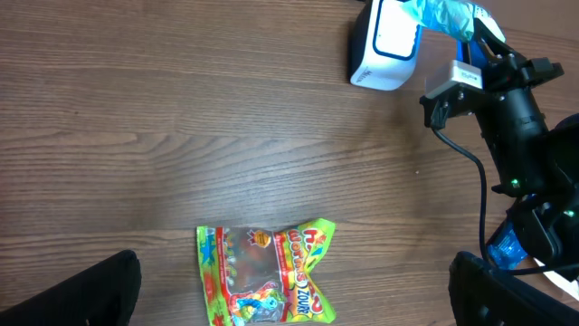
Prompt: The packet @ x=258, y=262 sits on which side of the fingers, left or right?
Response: left

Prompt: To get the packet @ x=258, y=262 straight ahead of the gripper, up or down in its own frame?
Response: down

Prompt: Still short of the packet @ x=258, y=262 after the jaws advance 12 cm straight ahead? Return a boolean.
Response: true

